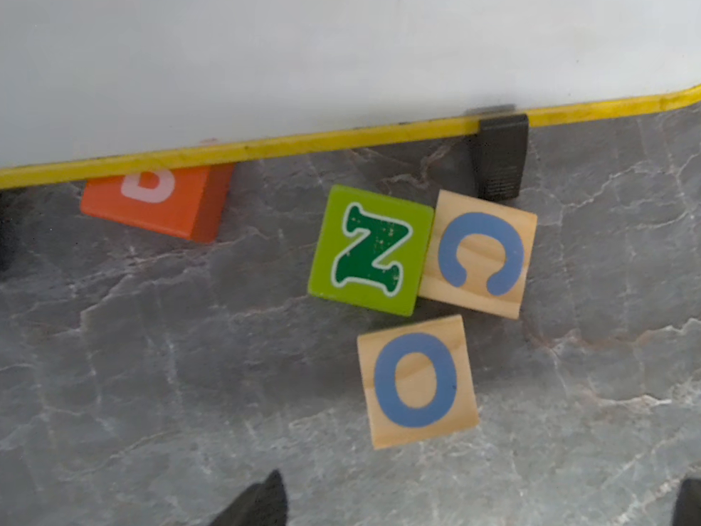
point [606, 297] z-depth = 5.5 inches.
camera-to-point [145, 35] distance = 4.3 inches.
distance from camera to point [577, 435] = 5.5 inches.
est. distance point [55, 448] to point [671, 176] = 7.9 inches.
